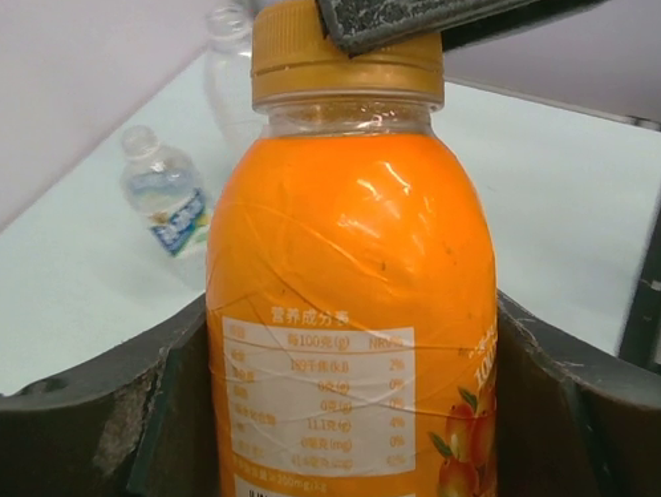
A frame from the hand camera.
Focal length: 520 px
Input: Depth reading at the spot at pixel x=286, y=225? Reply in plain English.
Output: The distance between the lens and the spot at pixel x=286, y=225 is 3.6 inches.
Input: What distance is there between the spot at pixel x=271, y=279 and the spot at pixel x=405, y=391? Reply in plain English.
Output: Straight-line distance, the spot at pixel x=271, y=279 to the spot at pixel x=405, y=391: 1.2 inches.
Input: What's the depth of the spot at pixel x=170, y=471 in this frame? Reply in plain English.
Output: The distance between the lens and the spot at pixel x=170, y=471 is 3.6 inches.
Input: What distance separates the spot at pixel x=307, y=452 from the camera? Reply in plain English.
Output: The range from the camera to the spot at pixel x=307, y=452 is 3.7 inches.
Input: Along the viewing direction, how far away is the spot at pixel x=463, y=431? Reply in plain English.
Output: The picture puts the spot at pixel x=463, y=431 at a depth of 3.8 inches.
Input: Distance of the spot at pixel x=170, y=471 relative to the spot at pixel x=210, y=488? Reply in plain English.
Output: The segment joining the spot at pixel x=210, y=488 and the spot at pixel x=170, y=471 has a length of 1.0 inches.
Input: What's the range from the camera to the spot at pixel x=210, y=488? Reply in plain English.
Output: The z-distance from the camera to the spot at pixel x=210, y=488 is 4.5 inches.
